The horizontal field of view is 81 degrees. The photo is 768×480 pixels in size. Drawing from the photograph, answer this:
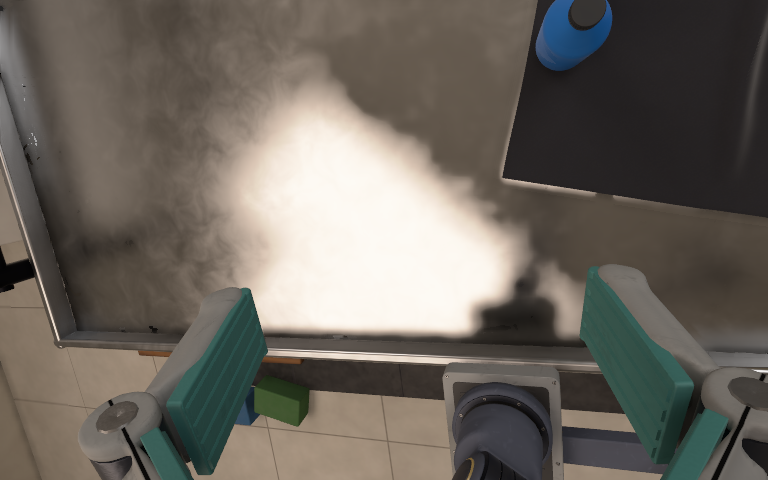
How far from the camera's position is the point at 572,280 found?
682 mm

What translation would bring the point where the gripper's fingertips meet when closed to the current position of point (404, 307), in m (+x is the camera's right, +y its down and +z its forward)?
(0.026, 0.097, 0.649)

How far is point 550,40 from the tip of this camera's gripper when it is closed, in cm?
44.2

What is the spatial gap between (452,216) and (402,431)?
4.735 ft

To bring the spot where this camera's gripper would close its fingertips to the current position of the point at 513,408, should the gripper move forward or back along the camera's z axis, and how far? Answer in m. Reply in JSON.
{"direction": "forward", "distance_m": 0.442}

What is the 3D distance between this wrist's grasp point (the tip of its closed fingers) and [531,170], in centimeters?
57.8

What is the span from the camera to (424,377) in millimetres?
1780

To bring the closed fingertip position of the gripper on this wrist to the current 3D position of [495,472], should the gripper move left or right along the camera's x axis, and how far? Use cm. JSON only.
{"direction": "right", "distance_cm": 10.9}

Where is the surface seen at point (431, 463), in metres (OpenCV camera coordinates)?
(0.199, 0.936, 1.883)

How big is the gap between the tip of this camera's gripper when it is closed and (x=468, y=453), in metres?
0.485

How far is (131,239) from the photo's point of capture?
0.944 metres

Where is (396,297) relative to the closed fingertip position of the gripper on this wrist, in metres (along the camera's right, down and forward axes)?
(0.012, 0.079, 0.649)

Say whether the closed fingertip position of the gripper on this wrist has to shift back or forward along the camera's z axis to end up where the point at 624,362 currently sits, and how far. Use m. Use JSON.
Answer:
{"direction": "back", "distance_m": 0.029}

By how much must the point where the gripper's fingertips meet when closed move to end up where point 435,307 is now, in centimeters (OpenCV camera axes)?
(7.8, 9.4, 63.1)

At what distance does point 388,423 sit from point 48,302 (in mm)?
1339

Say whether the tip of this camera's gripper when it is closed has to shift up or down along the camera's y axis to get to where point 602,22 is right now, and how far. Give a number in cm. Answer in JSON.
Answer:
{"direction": "up", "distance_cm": 23.5}

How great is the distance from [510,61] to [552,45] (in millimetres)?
165

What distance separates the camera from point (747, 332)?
62.6cm

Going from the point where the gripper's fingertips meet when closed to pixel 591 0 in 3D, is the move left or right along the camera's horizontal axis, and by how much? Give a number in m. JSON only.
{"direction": "right", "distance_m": 0.175}

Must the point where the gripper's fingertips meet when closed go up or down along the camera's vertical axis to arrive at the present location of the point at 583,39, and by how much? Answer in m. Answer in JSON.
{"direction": "up", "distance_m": 0.221}
